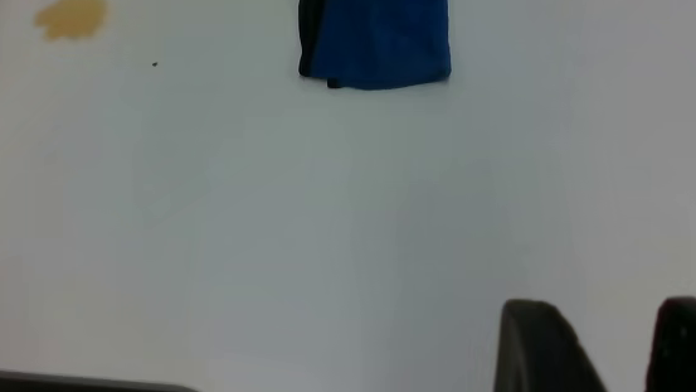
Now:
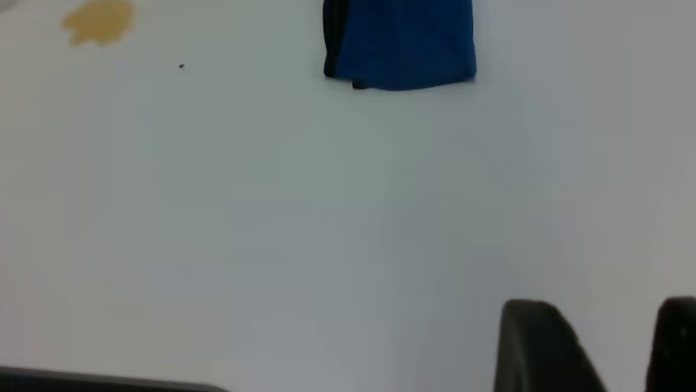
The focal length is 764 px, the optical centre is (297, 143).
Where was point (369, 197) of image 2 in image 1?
[344, 196]
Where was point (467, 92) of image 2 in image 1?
[443, 91]
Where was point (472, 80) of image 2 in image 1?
[447, 79]
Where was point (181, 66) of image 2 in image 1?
[154, 63]
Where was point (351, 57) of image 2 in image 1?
[326, 56]
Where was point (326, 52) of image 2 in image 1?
[301, 51]
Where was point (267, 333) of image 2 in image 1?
[240, 333]
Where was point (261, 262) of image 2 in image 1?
[234, 262]
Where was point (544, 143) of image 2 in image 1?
[517, 143]
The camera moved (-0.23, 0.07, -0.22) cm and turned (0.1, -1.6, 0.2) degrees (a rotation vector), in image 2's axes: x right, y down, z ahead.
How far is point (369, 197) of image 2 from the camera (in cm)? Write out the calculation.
Same point in image 1: (344, 196)
Lens distortion: small
Corrected for the turn = (344, 196) rotated by (-0.1, 1.6, -0.2) degrees = (366, 197)
Shift in x = 366 - 369 = -3 px, too small to triangulate
Depth by eye ≈ 53.1 cm
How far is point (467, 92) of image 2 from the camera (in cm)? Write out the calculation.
Same point in image 1: (443, 91)
Lens distortion: small
Corrected for the turn = (443, 91) rotated by (-0.1, 1.6, -0.2) degrees = (465, 91)
Shift in x = 465 - 467 = -2 px, too small to triangulate
Depth by eye ≈ 56.6 cm
